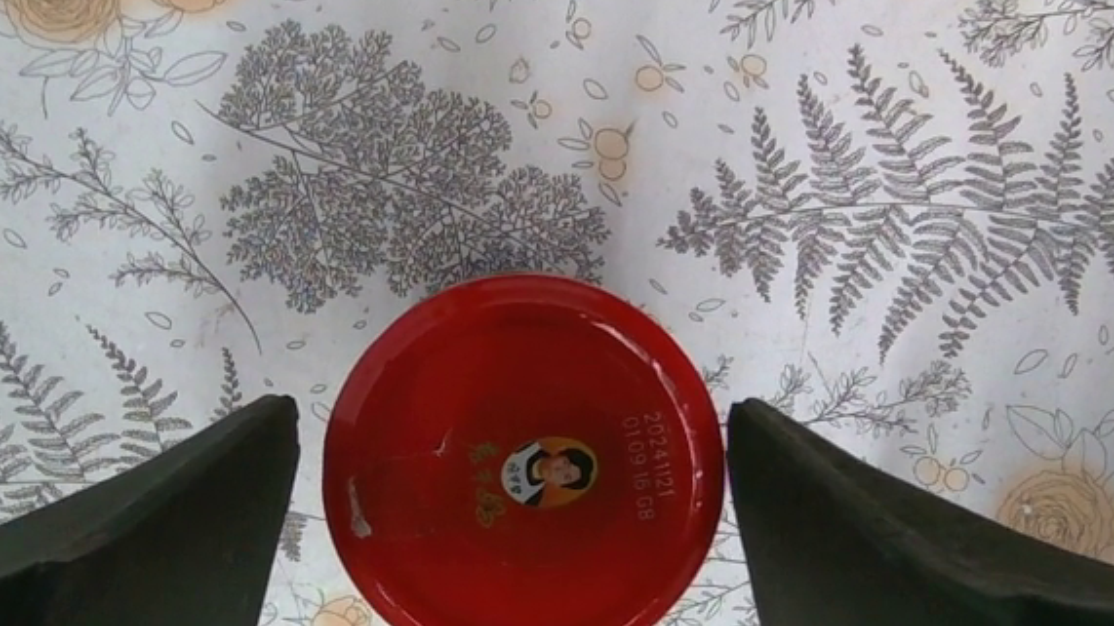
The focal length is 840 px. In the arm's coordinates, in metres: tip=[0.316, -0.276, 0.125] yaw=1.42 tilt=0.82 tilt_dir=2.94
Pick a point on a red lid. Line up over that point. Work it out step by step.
Red lid: at (525, 467)
Where the gripper would land: (511, 420)
Error right in the picture ≈ 0.002 m
Error up in the picture ≈ -0.005 m
Picture right, in the arm's axes = (cos(yaw), sin(yaw)) = (cos(1.42), sin(1.42)) = (0.150, 0.989)
Picture up, in the arm's axes = (-sin(yaw), cos(yaw)) = (-0.989, 0.150)
Move = error right × picture right + error up × picture up = 0.002 × (0.150, 0.989) + (-0.005) × (-0.989, 0.150) = (0.005, 0.001) m
New position = tip + move = (0.316, -0.276) + (0.005, 0.001) = (0.321, -0.275) m
Distance to move = √(0.005² + 0.001²) = 0.005 m
Already lined up (within 0.02 m)? 0.005 < 0.02, so yes
